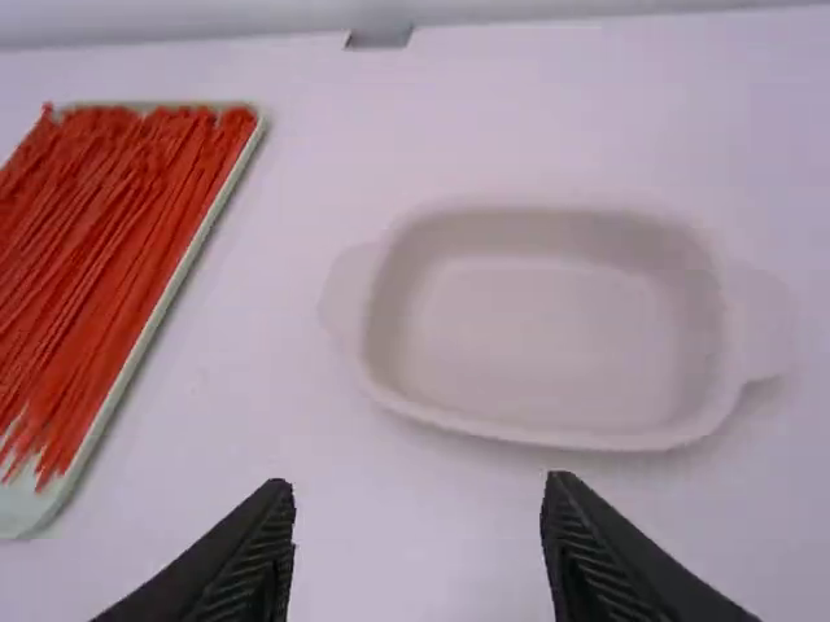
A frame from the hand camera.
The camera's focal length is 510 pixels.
Along the tool axis, the shallow white dish at [584, 329] sits beyond the tool tip by 194 millimetres.
